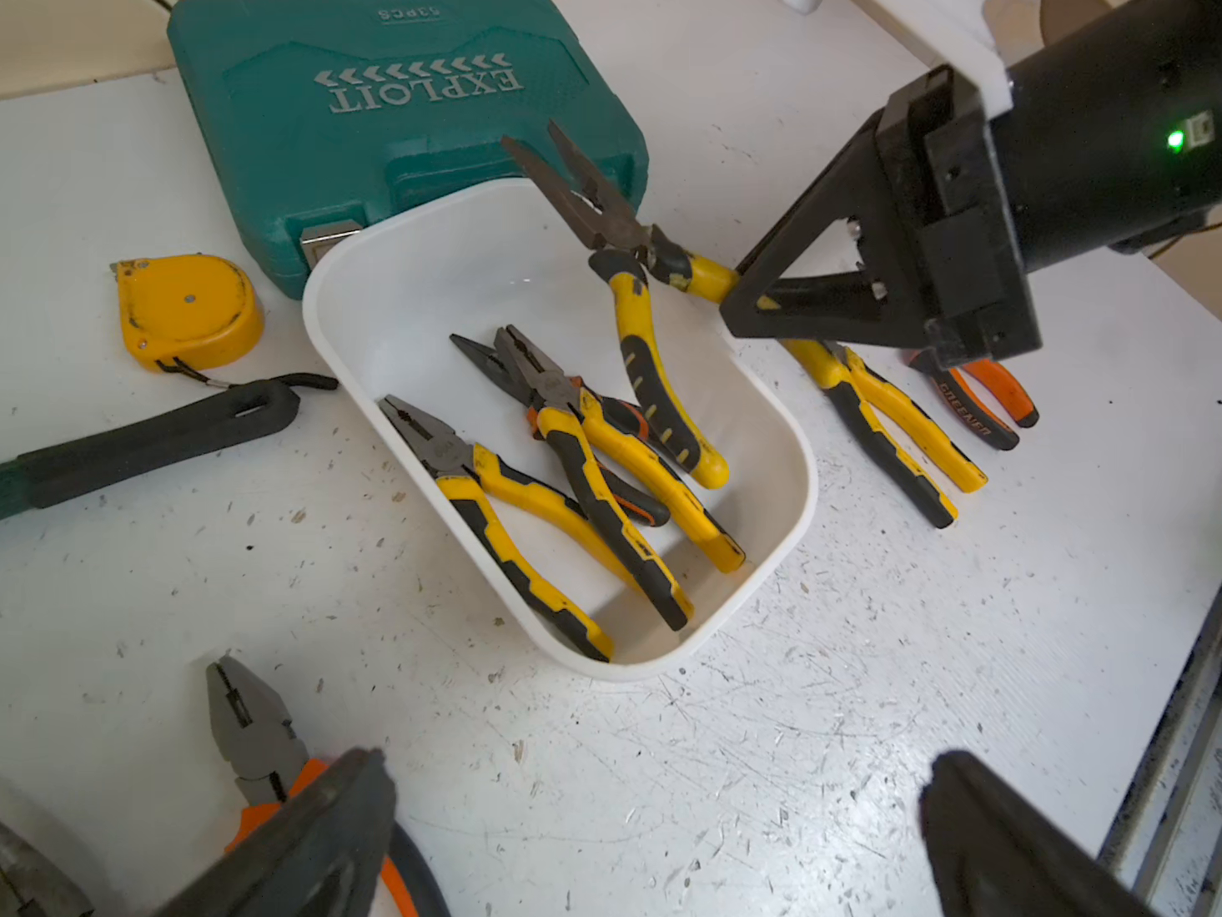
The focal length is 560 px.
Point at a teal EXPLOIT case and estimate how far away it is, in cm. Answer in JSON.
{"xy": [359, 100], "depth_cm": 32.7}
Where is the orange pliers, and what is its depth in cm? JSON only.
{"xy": [253, 733], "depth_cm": 22.0}
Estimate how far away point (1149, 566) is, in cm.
38.4
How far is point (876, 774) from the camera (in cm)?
28.3
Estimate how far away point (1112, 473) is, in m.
0.414
